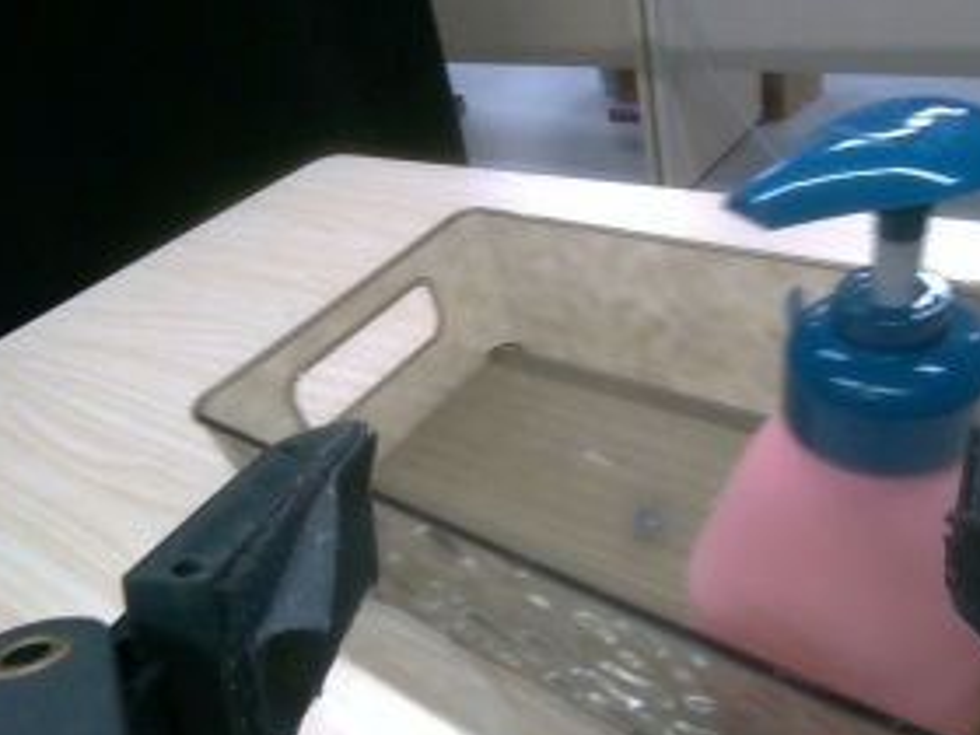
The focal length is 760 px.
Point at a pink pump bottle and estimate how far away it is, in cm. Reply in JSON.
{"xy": [817, 565], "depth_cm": 14.4}
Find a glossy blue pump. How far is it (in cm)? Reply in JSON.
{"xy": [887, 379], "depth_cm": 13.0}
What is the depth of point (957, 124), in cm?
11.1
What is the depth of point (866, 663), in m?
0.143
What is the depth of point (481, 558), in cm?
19.5
